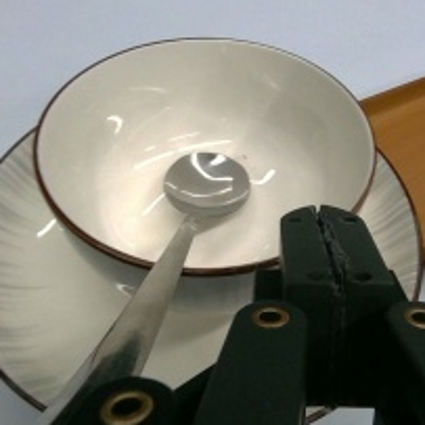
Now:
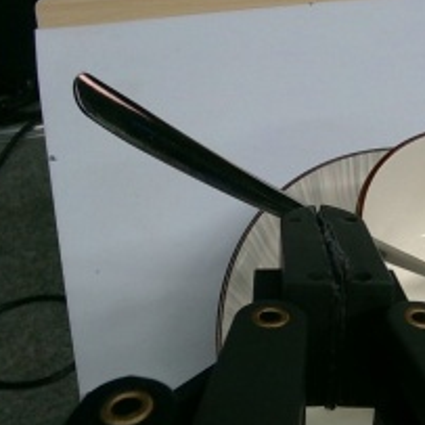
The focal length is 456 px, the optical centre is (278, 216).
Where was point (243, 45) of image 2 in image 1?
[48, 13]
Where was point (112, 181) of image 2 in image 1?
out of view
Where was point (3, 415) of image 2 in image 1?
out of view
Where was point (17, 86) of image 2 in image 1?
out of view
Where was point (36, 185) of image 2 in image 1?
out of view
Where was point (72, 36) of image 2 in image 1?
out of view
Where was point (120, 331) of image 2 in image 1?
out of view
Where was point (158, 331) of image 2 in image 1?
out of view
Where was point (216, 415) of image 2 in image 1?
on the gripper
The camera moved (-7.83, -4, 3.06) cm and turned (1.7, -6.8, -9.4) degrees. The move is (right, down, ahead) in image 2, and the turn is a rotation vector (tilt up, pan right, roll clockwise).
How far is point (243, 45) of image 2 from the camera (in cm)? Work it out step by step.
In image 1: (48, 13)
Lens distortion: small
With the camera's turn undone = (48, 13) rotated by (-1.7, 6.8, 9.4) degrees = (147, 9)
Disparity in x = 147 − 243 = -96 px
Pixels from centre = 147 − 278 = -131 px
Depth = (focal length × move right − pixels from centre × move ahead) ÷ disparity = (456 × (-7.83) − (-131) × 3.06) ÷ (-96) = (-3570.48 − (-400.86)) ÷ (-96) = -3169.62 ÷ (-96) = 33.0 cm
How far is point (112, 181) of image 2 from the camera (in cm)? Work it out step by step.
In image 1: out of view, so can't triangulate
Depth ≈ 23.2 cm
